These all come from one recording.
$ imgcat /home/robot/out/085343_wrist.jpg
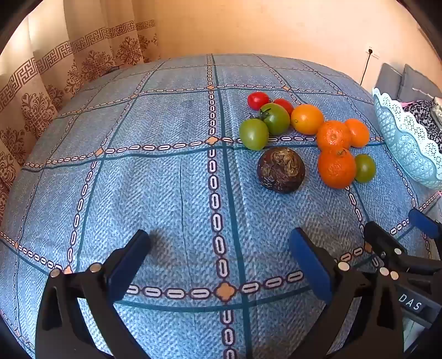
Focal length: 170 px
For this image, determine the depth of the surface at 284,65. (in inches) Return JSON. {"result_in": 13}
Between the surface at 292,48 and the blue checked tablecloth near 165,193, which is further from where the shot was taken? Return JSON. {"result": "surface at 292,48"}
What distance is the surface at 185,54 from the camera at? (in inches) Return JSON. {"result_in": 33}
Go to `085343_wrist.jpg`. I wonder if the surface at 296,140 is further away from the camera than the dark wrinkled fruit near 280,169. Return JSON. {"result": true}
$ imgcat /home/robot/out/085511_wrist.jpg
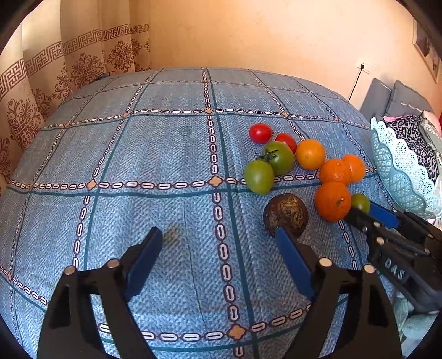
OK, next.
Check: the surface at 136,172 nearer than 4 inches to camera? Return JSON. {"result": false}
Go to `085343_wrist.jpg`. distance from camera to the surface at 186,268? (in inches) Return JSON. {"result_in": 4}
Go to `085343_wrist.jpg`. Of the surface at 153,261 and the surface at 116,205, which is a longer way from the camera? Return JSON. {"result": "surface at 116,205"}
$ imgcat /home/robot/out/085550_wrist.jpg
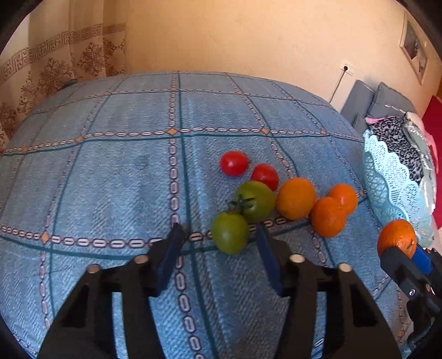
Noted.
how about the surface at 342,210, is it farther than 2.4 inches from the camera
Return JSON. {"result": true}
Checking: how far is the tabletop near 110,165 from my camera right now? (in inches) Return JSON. {"result_in": 6}
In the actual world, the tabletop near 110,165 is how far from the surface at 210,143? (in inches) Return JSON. {"result_in": 5}
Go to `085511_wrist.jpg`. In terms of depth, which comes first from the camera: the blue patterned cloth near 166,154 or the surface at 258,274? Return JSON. {"result": "surface at 258,274"}
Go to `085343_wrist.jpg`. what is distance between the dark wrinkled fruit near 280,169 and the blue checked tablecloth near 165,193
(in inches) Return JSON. {"result_in": 4}
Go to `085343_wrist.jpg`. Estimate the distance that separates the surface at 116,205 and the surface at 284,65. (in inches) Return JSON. {"result_in": 18}
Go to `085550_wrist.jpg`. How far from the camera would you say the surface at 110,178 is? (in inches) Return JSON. {"result_in": 6}
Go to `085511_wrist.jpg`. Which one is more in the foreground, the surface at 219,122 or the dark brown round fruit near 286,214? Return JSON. {"result": "dark brown round fruit near 286,214"}
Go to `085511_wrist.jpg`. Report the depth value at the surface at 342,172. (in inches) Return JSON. {"result_in": 6}
